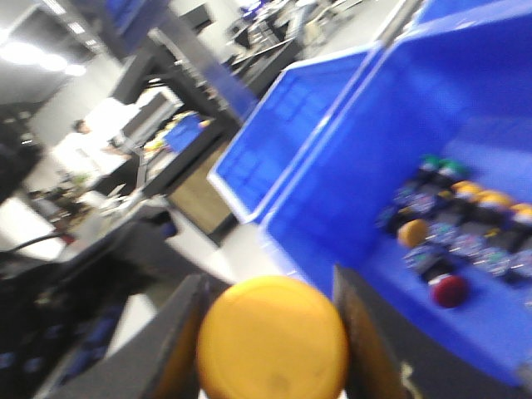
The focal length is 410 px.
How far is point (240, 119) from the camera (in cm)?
101.0
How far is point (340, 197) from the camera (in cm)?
56.3
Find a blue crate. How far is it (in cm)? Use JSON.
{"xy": [276, 137], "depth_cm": 98.7}
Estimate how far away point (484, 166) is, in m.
0.516
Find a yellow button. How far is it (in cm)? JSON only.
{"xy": [272, 340], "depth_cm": 9.6}
